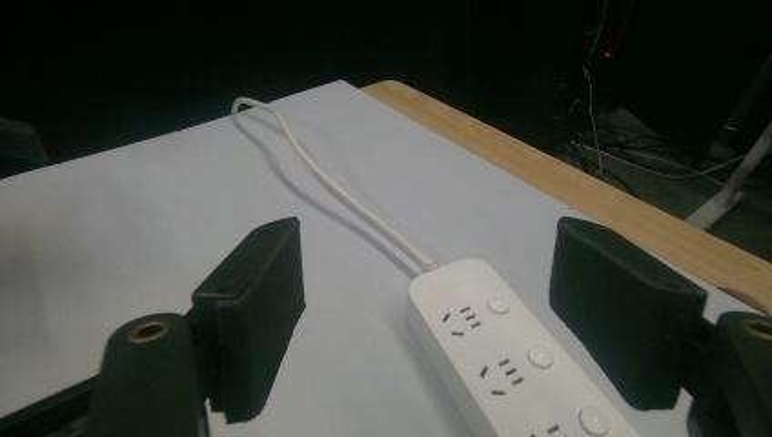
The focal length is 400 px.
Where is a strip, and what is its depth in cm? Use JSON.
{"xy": [510, 355], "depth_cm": 23.7}
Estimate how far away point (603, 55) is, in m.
1.851
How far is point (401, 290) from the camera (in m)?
0.312
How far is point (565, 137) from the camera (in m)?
1.906
